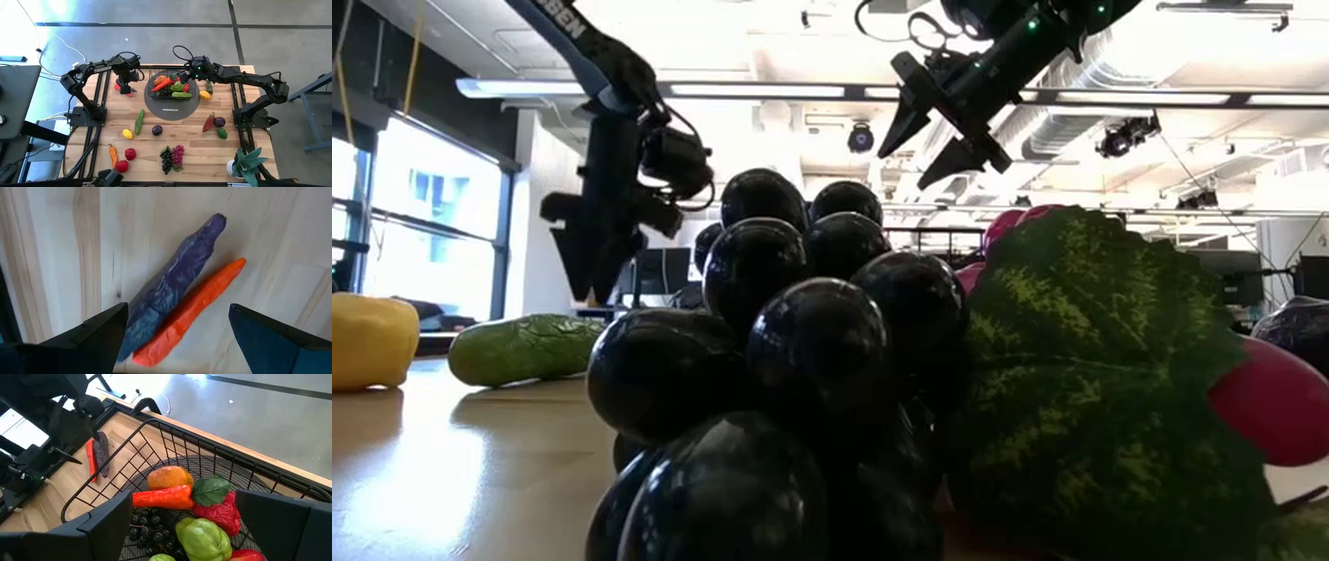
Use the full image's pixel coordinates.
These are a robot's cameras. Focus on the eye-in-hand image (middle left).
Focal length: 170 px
Relative to the camera, the purple chili @ (173, 283) sits at a depth of 134 mm.
The camera sees the orange-red chili @ (194, 311) at a depth of 151 mm.
The depth at the surface at (125, 365) is 210 mm.
Straight-line distance, the orange-red chili @ (194, 311) to the surface at (290, 196): 120 mm.
The 3D distance between the surface at (186, 285) and the surface at (238, 288) comes to 61 mm.
The camera sees the surface at (186, 285) at a depth of 136 mm.
